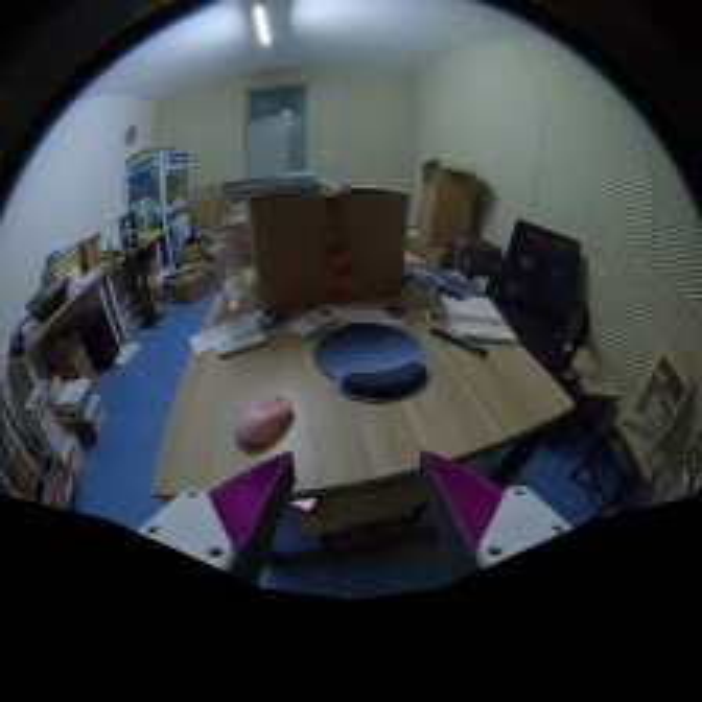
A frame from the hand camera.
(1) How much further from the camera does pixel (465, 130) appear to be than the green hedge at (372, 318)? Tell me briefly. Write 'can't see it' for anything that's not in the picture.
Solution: can't see it
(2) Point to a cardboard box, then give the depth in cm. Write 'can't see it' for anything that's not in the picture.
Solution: (327, 246), 65.3 cm
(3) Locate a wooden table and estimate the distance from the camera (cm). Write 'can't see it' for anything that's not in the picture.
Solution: (314, 440), 39.4 cm
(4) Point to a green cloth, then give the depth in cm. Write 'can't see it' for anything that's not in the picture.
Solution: can't see it
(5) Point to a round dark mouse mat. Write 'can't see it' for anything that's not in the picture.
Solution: (371, 361)
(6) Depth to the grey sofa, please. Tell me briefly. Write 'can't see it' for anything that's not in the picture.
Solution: can't see it
